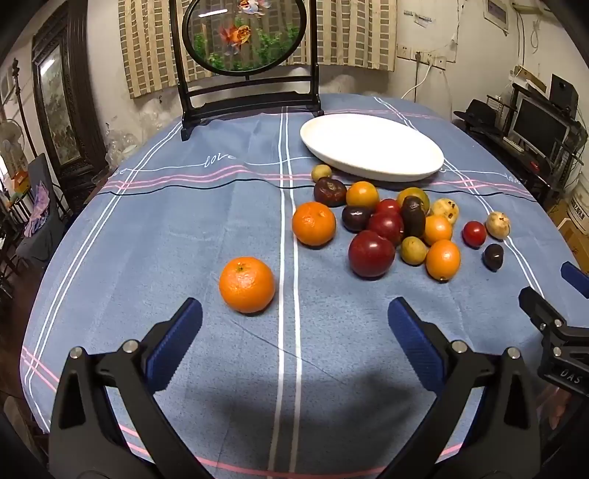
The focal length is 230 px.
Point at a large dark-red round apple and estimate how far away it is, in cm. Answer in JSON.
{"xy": [371, 253], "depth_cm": 17.9}
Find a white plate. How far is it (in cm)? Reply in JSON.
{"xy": [379, 148], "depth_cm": 36.9}
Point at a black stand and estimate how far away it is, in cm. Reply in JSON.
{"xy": [193, 115], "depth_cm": 49.7}
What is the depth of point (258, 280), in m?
0.164
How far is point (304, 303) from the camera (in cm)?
18.3
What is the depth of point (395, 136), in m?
0.400
